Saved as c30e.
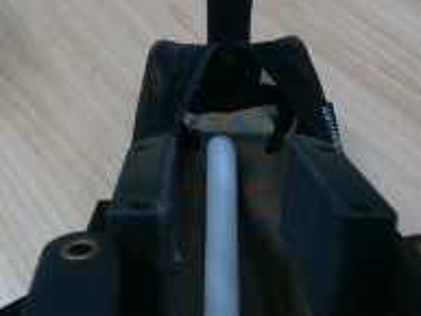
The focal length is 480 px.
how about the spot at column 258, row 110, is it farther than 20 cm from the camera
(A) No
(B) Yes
B

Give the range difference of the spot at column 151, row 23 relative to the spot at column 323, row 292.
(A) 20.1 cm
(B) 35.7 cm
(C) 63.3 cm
A

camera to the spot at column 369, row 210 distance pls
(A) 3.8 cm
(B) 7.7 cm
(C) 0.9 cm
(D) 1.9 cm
B

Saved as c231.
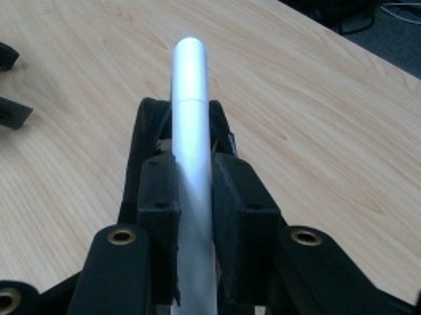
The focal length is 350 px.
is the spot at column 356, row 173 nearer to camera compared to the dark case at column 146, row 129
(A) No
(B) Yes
A

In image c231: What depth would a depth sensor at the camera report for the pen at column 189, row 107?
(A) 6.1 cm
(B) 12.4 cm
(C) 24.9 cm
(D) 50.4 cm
B

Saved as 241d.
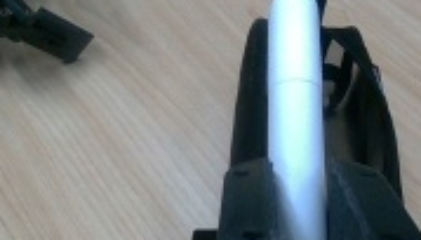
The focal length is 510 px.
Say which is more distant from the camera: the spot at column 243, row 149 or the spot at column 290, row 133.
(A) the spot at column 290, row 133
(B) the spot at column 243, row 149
B

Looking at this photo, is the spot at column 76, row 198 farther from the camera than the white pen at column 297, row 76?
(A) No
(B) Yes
B

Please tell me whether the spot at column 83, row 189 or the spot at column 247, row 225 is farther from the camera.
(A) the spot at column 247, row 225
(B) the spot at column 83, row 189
B

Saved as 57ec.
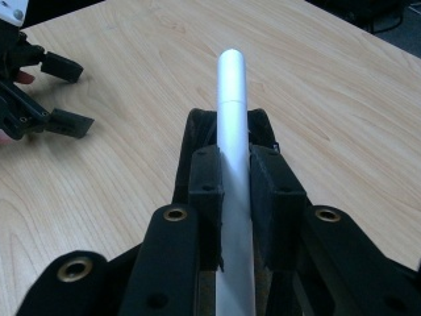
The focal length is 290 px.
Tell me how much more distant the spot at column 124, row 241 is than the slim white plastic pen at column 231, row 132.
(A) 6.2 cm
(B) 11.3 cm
B

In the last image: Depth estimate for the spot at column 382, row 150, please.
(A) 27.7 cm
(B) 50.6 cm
A

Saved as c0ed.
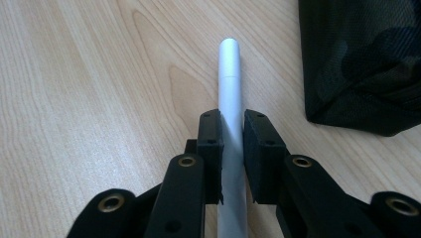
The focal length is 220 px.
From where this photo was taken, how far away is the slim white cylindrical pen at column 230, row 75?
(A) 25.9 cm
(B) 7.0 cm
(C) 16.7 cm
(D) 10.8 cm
D

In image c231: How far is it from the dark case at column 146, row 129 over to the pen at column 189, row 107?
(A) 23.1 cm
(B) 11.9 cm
B

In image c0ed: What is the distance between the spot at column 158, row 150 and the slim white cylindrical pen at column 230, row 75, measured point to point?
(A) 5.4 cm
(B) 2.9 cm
A

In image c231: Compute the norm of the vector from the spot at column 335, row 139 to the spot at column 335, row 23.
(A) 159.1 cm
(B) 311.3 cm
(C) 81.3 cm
A

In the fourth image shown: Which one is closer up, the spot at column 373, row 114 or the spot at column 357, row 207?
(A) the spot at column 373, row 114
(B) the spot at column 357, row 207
B

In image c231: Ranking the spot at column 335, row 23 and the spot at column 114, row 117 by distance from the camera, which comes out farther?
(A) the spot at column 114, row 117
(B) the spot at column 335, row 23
B

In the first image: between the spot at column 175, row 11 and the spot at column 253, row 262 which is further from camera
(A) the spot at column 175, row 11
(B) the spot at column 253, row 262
A

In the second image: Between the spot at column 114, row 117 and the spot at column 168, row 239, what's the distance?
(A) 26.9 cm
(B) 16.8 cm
A

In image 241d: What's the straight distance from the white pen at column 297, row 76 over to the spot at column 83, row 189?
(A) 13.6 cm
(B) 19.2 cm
B

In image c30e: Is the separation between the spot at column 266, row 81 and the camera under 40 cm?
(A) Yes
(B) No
A

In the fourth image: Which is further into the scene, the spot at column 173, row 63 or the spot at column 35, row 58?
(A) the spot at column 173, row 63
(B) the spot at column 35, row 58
A

